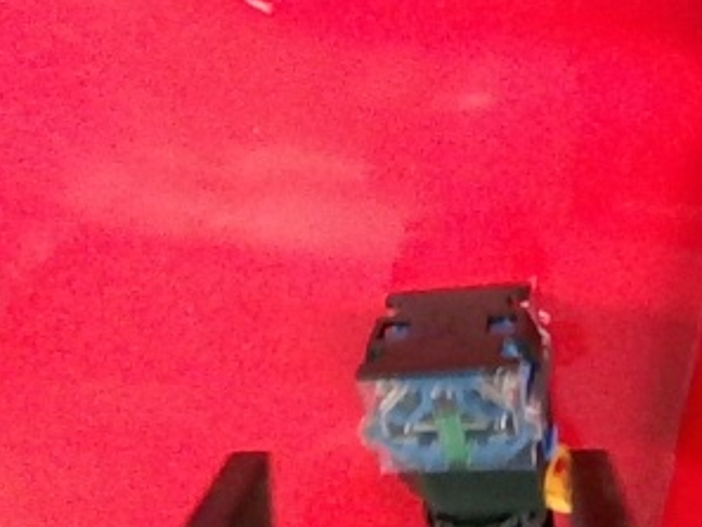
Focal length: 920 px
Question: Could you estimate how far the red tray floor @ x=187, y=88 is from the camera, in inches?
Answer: about 7.2 in

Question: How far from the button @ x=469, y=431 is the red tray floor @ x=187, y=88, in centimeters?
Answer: about 8.6 cm

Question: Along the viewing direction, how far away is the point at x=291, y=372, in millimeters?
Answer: about 220 mm

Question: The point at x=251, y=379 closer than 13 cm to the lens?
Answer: nope

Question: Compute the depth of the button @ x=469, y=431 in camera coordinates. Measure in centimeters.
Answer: about 17.3 cm

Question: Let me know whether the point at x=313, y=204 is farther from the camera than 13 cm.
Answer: yep

